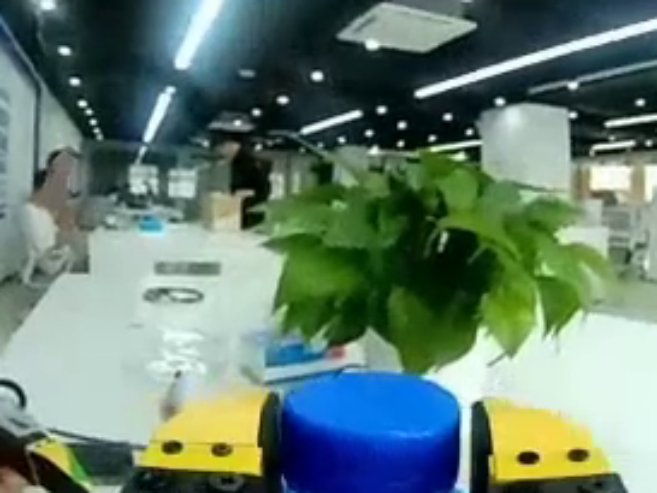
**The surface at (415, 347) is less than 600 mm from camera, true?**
Yes.

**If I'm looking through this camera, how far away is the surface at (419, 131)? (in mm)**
5309 mm.

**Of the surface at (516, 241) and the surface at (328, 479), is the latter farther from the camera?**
No.

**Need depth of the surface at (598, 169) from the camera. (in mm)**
4671 mm.

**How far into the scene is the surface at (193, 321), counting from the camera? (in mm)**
1052 mm.

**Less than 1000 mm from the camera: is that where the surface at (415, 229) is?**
Yes.

